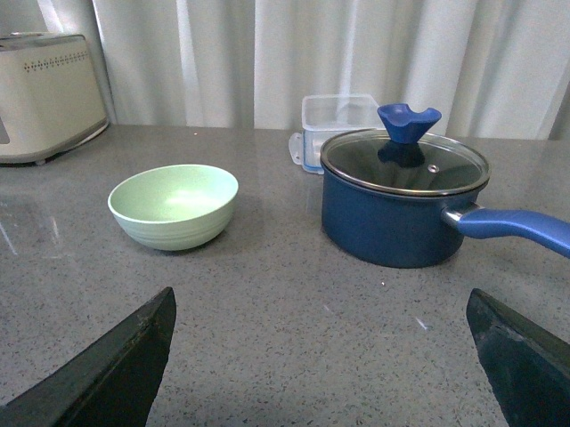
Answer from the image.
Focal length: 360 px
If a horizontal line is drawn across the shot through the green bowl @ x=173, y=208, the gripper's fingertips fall below it.
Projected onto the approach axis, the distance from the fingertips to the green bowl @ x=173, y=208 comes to 30 centimetres.
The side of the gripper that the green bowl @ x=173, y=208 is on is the left.
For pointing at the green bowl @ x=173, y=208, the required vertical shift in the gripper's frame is down.
